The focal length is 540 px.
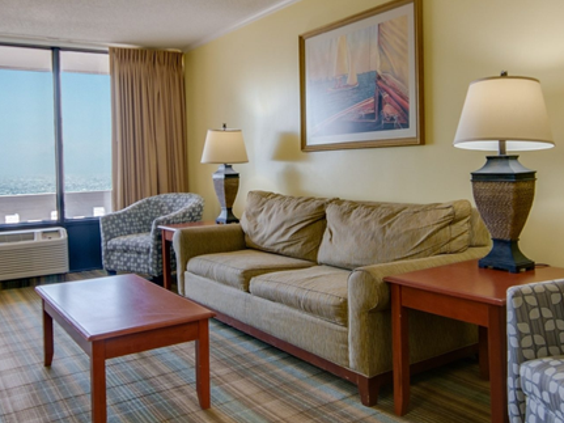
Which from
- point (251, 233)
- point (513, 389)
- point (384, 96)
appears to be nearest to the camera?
point (513, 389)

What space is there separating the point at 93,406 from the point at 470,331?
1.80 meters

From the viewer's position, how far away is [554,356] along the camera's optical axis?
1678 millimetres

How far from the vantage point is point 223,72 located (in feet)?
17.0

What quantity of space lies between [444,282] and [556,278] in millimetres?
458

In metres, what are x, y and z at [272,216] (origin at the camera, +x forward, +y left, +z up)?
(3.84, 0.06, -0.04)

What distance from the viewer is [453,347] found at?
8.68 ft

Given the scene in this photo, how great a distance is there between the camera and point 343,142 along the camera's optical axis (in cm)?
371

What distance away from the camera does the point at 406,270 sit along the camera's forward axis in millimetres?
2349

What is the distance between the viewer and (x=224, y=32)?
5.07 meters

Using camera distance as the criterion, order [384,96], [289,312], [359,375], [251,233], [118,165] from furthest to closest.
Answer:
[118,165] → [251,233] → [384,96] → [289,312] → [359,375]

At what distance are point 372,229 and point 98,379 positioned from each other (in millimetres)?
1586

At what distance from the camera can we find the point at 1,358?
3.09m

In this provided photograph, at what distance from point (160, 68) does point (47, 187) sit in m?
1.69

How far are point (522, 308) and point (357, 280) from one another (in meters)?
0.73

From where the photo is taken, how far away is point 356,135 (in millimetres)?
3595

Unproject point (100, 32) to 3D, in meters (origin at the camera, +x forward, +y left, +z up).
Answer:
(5.06, 1.70, 1.68)

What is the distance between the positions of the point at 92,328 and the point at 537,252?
210 centimetres

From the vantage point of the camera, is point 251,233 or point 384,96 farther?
point 251,233

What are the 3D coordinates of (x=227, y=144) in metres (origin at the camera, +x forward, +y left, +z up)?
(4.40, 0.45, 0.54)

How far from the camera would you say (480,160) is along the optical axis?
284 centimetres

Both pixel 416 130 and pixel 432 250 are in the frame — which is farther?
pixel 416 130

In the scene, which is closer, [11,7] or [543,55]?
[543,55]
